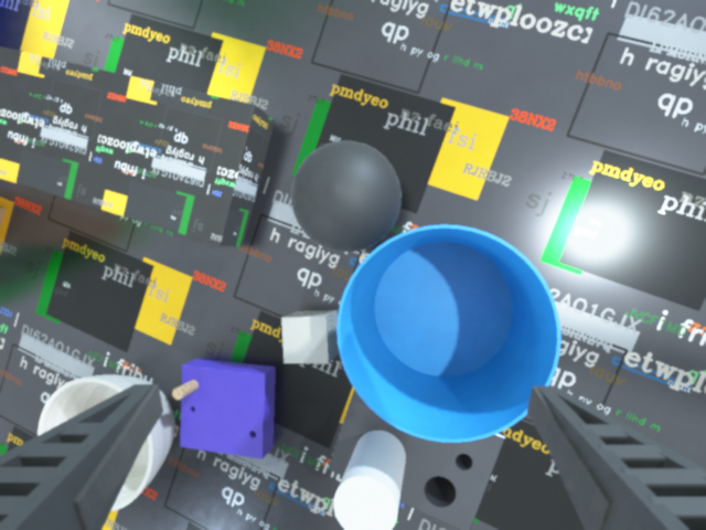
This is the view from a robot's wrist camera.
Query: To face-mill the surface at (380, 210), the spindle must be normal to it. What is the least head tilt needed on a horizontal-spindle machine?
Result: 38°
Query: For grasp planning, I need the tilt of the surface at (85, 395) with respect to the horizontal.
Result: 71°
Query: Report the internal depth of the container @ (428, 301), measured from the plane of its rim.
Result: 8.5 cm
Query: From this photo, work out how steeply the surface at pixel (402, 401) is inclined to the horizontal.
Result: 88°
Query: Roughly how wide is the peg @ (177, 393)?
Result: 0.8 cm
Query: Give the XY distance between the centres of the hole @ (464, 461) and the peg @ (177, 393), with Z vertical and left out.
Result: 18.8 cm
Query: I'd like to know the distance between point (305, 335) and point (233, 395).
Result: 7.4 cm
